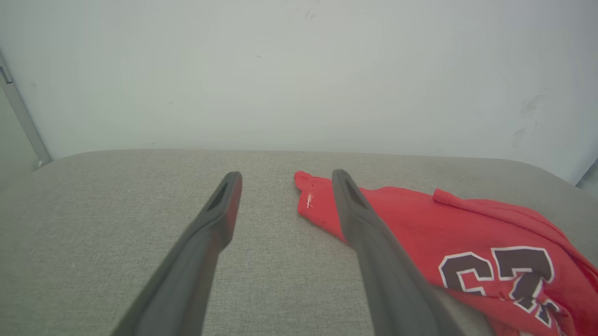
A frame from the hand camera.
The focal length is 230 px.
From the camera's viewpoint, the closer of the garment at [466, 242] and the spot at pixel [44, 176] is the garment at [466, 242].
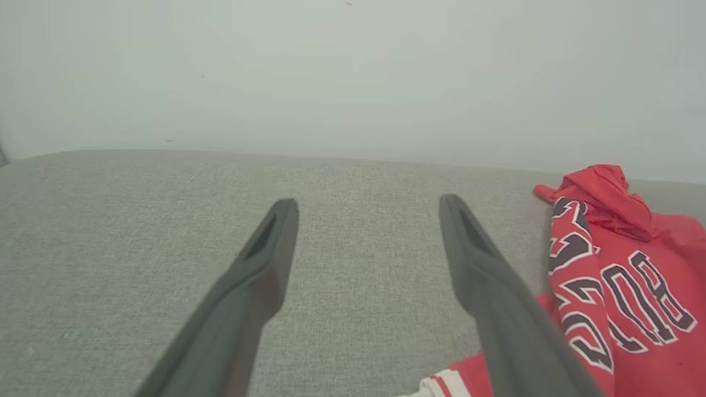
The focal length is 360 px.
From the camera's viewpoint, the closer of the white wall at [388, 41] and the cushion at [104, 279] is the cushion.
